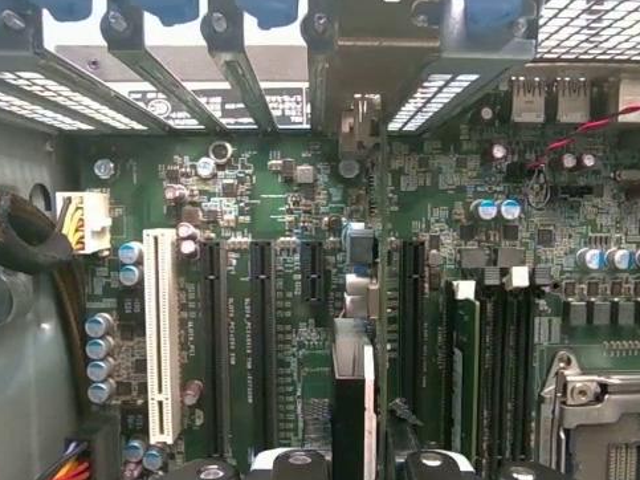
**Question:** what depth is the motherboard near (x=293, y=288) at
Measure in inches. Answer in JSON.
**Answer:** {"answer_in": 8.6}

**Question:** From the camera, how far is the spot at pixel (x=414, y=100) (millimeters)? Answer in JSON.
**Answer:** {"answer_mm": 150}

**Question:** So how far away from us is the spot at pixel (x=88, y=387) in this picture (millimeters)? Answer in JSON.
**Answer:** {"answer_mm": 214}

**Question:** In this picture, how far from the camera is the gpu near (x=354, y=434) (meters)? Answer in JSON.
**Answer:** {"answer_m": 0.124}

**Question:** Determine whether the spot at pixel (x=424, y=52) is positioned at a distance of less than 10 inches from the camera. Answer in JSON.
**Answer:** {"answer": true}

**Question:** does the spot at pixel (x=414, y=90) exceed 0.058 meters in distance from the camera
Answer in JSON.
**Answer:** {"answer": true}

